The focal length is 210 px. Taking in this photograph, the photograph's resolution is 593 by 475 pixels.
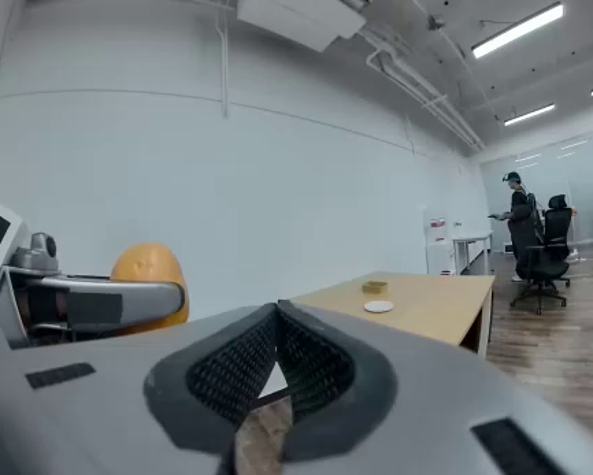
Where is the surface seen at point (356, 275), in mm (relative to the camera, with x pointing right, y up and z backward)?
(496, -323, -1708)

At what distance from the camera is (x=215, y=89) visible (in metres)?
1.05

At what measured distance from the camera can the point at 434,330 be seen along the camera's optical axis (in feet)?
2.33

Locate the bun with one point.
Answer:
(149, 262)

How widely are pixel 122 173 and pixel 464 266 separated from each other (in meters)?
4.89

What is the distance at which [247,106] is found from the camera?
1185 millimetres

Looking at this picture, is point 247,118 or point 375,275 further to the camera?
point 375,275

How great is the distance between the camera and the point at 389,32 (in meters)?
1.35

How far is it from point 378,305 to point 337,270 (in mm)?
579

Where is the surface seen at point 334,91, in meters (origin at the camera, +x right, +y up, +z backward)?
(0.400, 1.398, -1.672)

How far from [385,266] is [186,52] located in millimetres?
2412

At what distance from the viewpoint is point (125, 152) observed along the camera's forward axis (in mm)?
804

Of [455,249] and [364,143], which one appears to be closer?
[364,143]

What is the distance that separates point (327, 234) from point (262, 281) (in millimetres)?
600

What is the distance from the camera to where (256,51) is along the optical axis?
1219 mm

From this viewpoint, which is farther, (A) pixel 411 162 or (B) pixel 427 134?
(B) pixel 427 134

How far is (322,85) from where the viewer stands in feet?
5.19

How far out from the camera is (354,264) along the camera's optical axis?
169.3 cm
